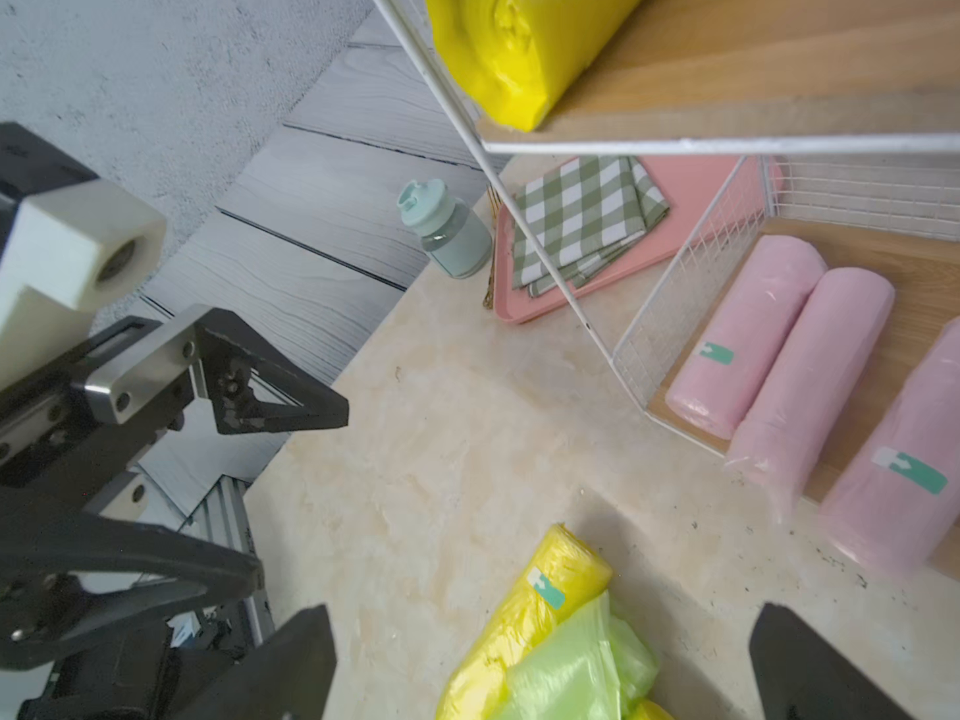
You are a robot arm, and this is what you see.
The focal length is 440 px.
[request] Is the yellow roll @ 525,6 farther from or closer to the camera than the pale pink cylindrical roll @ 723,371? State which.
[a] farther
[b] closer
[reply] [b]
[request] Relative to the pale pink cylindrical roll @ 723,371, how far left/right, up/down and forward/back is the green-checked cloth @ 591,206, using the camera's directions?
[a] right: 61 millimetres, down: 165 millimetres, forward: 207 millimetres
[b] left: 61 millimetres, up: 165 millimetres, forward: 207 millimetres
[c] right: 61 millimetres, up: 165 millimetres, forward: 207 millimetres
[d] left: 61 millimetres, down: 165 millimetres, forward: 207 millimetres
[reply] [b]
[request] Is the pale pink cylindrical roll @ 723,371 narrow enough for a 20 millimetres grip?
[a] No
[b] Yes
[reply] [a]
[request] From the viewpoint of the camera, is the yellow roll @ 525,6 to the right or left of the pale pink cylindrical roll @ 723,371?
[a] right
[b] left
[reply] [b]
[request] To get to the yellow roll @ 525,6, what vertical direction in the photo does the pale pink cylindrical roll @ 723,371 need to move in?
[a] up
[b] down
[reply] [a]
